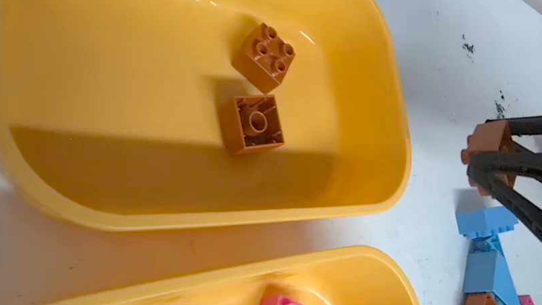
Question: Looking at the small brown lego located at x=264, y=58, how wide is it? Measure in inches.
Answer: approximately 1.4 inches

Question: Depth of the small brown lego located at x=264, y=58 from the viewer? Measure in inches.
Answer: approximately 12.0 inches

